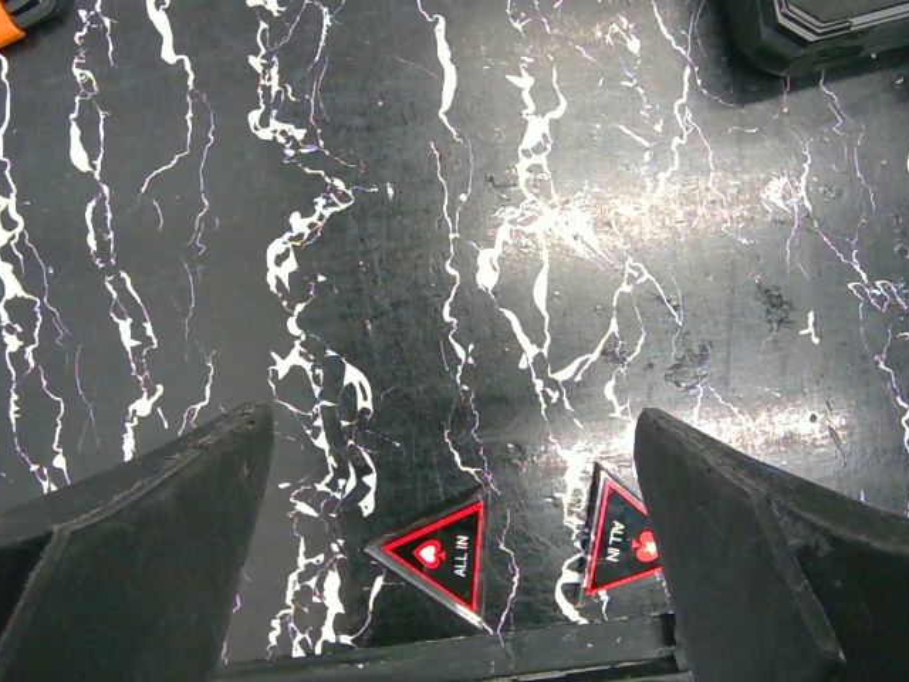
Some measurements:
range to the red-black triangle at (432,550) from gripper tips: 17.9 cm
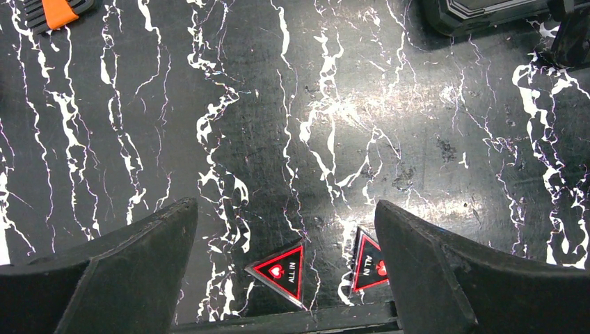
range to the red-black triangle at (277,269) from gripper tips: 17.9 cm
